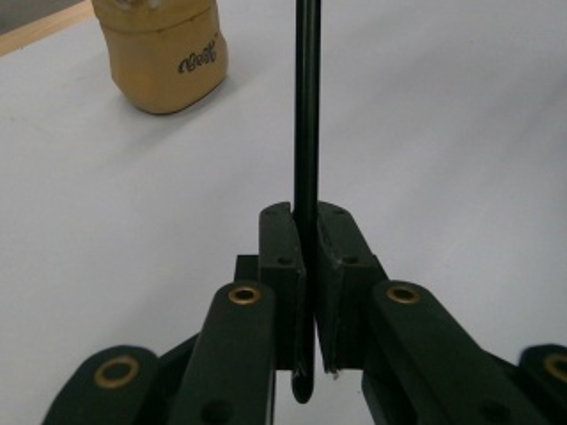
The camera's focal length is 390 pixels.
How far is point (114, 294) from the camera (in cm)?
18.8
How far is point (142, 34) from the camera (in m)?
0.23
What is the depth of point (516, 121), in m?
0.24
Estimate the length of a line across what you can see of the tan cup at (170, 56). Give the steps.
True span: about 7.9 cm
Endpoints: (110, 56), (227, 56)
Span in the image = 227 - 110 = 117 px
